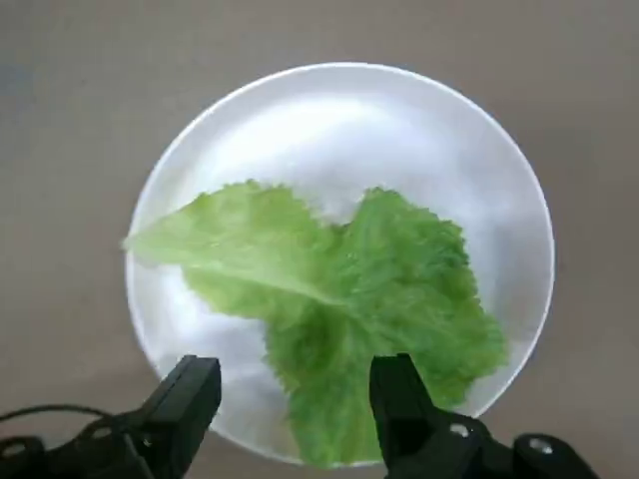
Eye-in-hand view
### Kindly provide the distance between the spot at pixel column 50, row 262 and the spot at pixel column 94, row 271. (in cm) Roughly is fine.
Approximately 2 cm.

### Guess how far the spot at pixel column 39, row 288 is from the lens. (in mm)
The spot at pixel column 39, row 288 sits about 185 mm away.

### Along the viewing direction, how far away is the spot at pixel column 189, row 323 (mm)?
178 mm.

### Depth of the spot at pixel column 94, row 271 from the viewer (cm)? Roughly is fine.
18 cm from the camera.

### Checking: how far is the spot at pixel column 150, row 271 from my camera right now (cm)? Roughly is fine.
Around 17 cm.

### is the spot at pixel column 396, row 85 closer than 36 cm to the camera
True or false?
True.

